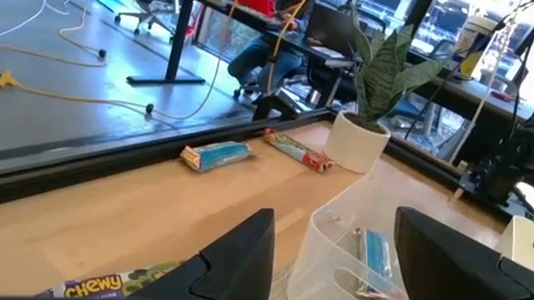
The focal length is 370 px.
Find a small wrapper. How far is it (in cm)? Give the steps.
Location: (288, 145)
Endpoints: (264, 134), (328, 167)
Span in pixels = sqrt((328 - 264)**2 + (167 - 134)**2) = 72 px
Real span ~ 11.5 cm
Depth = focal length * real span / span in pixels = 370 * 11.5 / 72 = 59.1 cm
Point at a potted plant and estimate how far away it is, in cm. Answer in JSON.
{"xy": [384, 76], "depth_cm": 59.0}
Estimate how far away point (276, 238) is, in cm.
39.6
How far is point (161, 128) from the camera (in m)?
2.432
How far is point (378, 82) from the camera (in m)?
0.588
